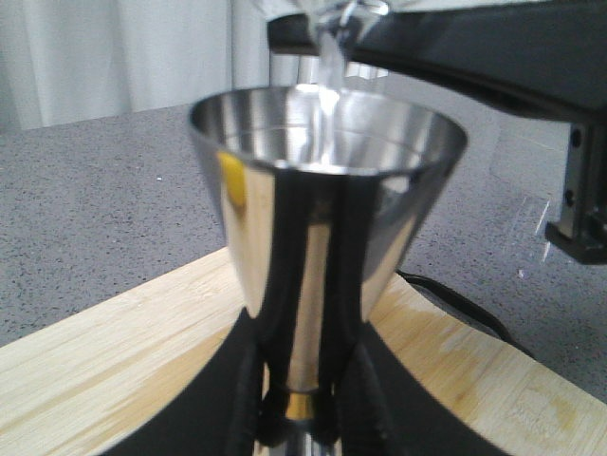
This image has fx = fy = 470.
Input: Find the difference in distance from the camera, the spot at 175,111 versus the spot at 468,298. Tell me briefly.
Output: 26.3 centimeters, approximately.
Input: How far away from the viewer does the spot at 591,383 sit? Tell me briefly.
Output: Estimated at 28.7 centimeters.
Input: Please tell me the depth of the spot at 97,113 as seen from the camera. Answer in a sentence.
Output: It's 54.7 centimeters away.
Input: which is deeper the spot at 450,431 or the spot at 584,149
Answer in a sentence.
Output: The farther one is the spot at 584,149.
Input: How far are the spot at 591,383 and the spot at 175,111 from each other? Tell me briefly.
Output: roughly 50.6 centimeters
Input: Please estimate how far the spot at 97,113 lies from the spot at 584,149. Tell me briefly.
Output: Just about 54.2 centimeters.
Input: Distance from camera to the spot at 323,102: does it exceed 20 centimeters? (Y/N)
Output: N
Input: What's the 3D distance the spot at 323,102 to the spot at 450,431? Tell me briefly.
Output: Approximately 6.6 centimeters.
